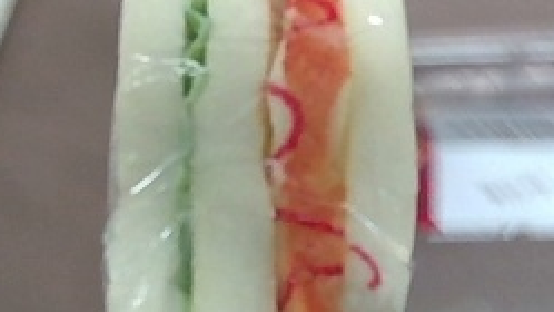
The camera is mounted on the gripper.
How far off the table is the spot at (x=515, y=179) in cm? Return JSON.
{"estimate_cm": 11.0}
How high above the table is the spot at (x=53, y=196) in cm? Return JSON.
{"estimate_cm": 0.0}
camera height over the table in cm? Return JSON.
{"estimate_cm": 49.3}
